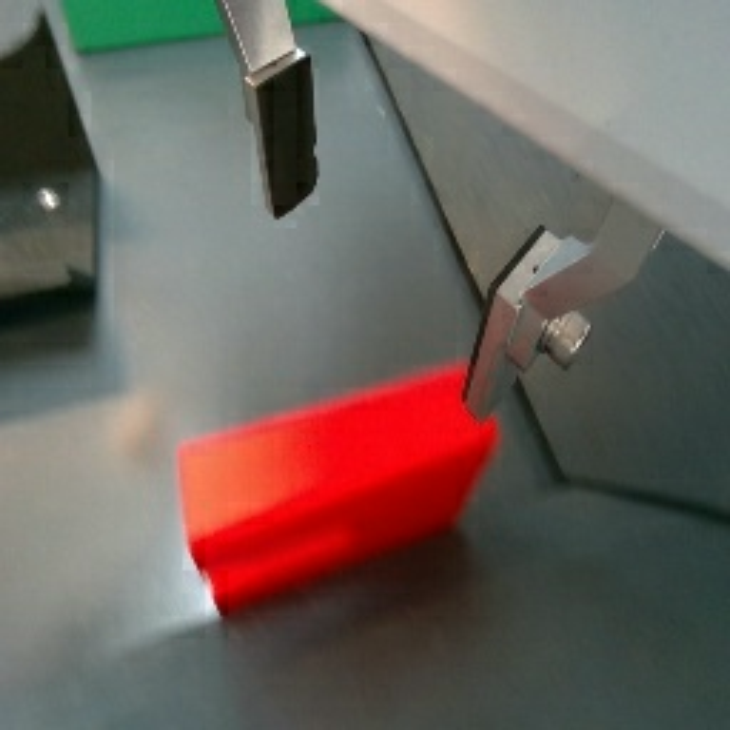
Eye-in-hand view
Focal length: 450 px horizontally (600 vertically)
| the red block grip opening | 2.3 inches |
| the red block span | 3.9 inches |
